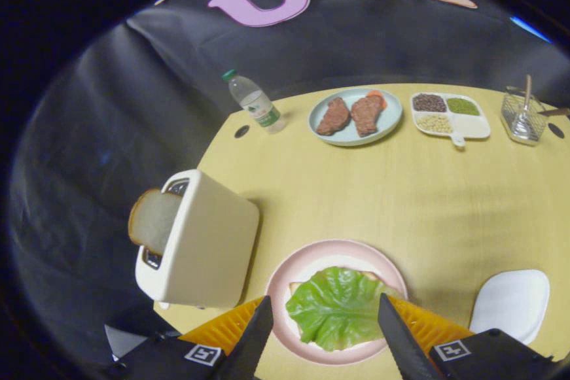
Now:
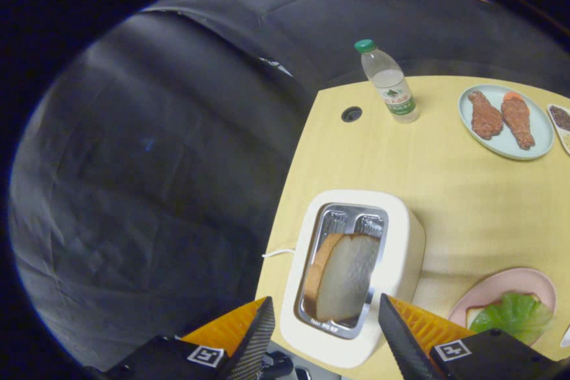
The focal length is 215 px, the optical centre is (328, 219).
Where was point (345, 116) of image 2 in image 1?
[237, 134]
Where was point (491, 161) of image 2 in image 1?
[329, 152]
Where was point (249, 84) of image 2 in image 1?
[176, 107]
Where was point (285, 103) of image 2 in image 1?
[202, 124]
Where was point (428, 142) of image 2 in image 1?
[282, 146]
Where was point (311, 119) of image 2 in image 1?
[216, 139]
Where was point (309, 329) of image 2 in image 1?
[144, 267]
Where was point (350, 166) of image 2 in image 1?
[225, 171]
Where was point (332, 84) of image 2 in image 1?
[241, 108]
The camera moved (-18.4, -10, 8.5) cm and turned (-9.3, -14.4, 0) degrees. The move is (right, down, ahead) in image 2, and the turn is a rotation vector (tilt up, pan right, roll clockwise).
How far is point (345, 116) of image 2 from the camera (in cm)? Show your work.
Match in image 1: (237, 134)
Lens distortion: too large to triangulate
Depth by eye ≈ 48.7 cm
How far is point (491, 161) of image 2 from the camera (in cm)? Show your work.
Match in image 1: (329, 152)
Lens distortion: too large to triangulate
Depth by eye ≈ 28.4 cm
